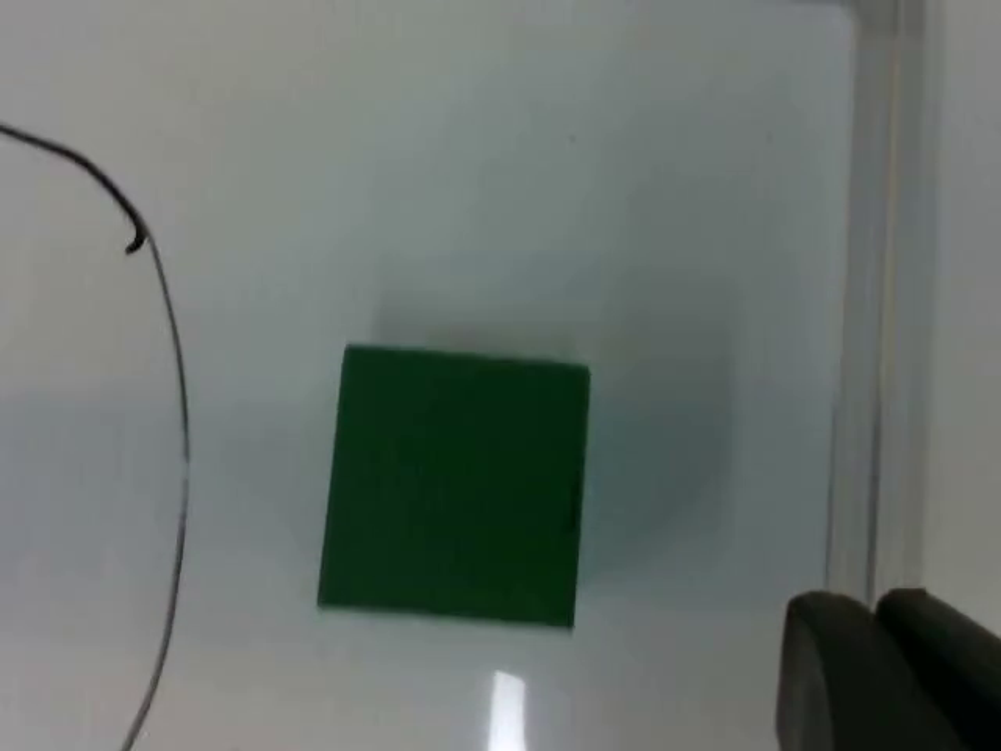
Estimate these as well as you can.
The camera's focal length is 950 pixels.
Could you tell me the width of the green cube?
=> Maybe 4.7 centimetres.
